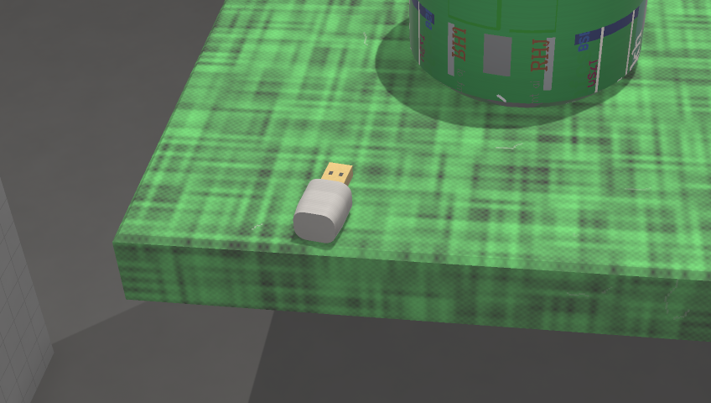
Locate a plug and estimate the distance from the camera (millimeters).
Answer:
(324, 205), 358 millimeters

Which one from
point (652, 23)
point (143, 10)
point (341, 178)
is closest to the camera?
point (341, 178)

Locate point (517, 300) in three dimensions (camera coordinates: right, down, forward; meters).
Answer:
(0.051, 0.032, 0.362)

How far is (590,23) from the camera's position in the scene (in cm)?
39.0

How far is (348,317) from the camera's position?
4.063 ft

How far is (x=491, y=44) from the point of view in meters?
0.396

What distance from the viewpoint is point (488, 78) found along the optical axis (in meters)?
0.405

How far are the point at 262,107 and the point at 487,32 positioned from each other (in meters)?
0.089

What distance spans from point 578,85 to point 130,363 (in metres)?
0.882

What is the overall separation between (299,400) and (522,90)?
79.3 centimetres

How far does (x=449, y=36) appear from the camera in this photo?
0.404m

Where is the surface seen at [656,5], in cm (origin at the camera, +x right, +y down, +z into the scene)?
(12.4, -8.0, 46.8)

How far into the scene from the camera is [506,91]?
1.331 feet

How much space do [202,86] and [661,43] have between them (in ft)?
0.589

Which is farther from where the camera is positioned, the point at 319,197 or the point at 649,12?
the point at 649,12

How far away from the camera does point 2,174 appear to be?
1467mm

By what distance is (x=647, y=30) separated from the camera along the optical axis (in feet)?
1.487
